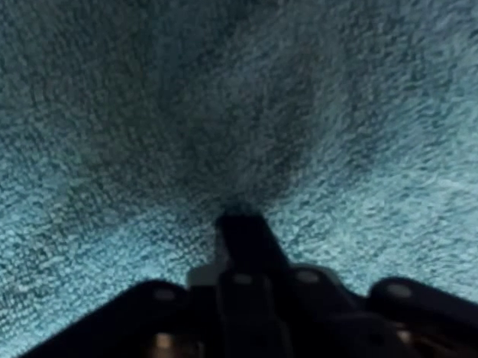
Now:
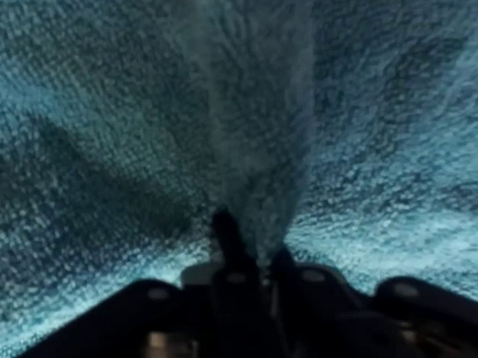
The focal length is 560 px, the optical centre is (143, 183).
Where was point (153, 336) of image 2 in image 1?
on the gripper
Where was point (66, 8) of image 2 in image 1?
out of view
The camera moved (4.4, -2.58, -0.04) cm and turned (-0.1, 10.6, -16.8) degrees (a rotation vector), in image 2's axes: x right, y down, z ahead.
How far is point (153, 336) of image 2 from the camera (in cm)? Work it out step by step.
Match in image 1: it moves with the camera, so can't triangulate
Estimated depth ≈ 11.5 cm
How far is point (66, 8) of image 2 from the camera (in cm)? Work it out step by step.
Match in image 1: out of view, so can't triangulate
Estimated depth ≈ 13.8 cm
